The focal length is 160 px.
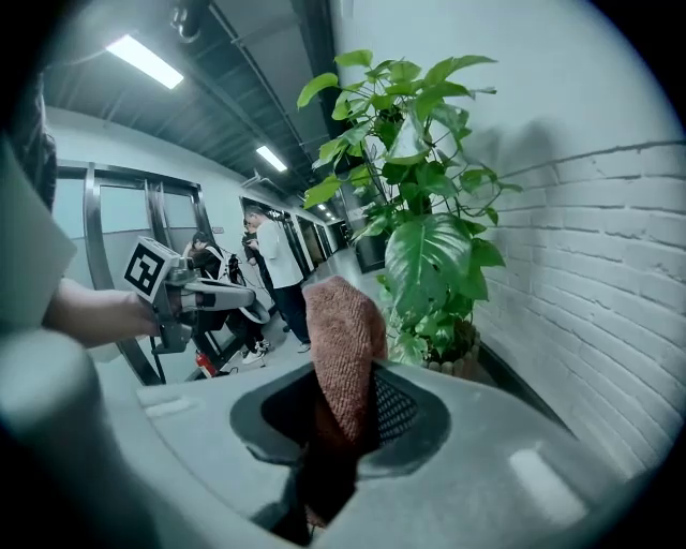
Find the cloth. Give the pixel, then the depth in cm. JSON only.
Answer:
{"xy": [344, 343], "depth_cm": 8.2}

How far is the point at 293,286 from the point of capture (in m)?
1.545

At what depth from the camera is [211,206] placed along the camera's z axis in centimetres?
222.9

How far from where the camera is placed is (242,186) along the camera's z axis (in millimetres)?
3248

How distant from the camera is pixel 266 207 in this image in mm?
4127

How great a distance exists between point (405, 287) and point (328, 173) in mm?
4734

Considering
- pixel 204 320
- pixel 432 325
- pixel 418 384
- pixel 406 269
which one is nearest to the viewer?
pixel 418 384

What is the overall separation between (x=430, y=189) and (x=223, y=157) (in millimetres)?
4053

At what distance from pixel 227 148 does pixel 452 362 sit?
426.9 cm

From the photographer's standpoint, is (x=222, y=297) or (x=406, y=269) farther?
(x=406, y=269)

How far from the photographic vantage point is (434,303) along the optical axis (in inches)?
10.24

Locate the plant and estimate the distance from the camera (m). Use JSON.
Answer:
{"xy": [430, 246], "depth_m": 0.315}

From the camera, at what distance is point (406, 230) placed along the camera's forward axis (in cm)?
36.8

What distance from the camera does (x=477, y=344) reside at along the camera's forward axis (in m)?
0.562

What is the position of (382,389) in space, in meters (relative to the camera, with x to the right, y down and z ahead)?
(0.019, 0.059, 0.071)

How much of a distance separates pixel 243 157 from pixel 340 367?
4.308 metres

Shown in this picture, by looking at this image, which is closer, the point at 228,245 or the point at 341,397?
the point at 341,397

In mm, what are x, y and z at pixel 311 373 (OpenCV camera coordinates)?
(-18, 55, 80)

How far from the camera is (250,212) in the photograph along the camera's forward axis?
55.06 inches
